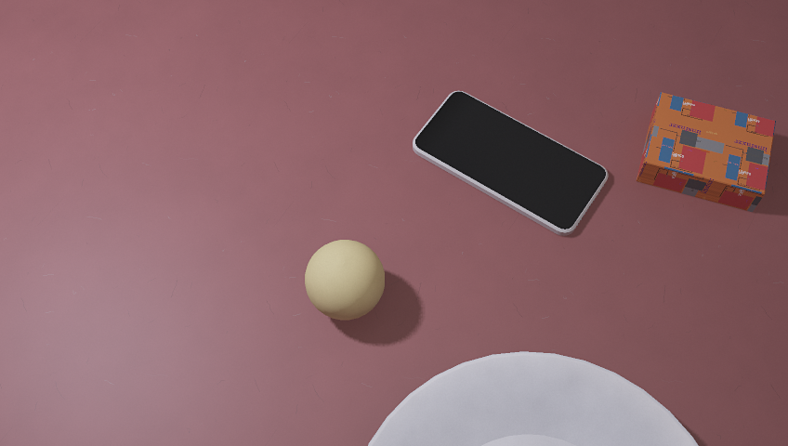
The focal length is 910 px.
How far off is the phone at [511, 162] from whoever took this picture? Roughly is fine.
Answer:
71 cm
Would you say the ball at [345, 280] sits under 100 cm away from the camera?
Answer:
Yes
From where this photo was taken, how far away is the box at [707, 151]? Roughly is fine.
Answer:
69 cm
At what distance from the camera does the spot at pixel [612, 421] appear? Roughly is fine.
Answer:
61 cm
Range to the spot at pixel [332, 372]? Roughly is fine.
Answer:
64 cm
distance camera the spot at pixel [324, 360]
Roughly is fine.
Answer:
64 cm
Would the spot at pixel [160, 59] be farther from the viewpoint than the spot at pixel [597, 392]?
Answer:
Yes
